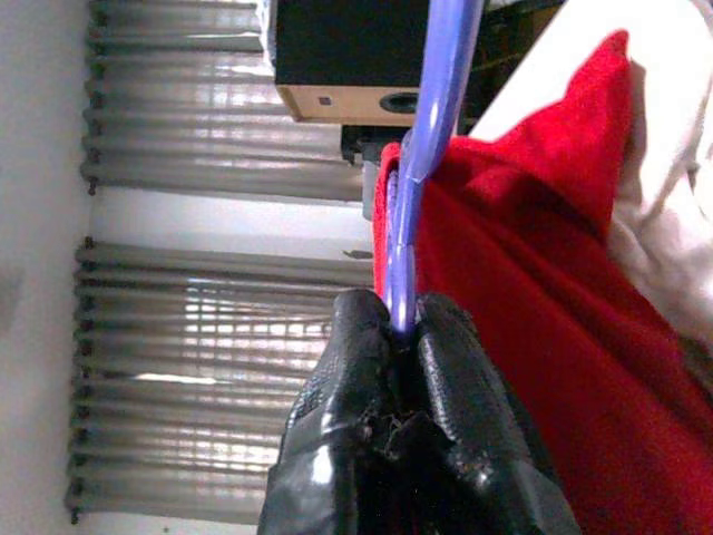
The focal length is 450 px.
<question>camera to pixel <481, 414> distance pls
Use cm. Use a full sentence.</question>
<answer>Pixel <481, 414> sits 6.1 cm from the camera.</answer>
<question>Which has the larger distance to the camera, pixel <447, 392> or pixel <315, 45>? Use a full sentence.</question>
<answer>Comparing pixel <315, 45> and pixel <447, 392>, the more distant object is pixel <315, 45>.</answer>
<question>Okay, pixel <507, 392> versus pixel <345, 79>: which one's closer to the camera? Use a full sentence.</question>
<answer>Between pixel <507, 392> and pixel <345, 79>, the one closer to the camera is pixel <507, 392>.</answer>
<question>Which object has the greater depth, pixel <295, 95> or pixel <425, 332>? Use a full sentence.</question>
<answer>Of pixel <295, 95> and pixel <425, 332>, the one farther from the camera is pixel <295, 95>.</answer>
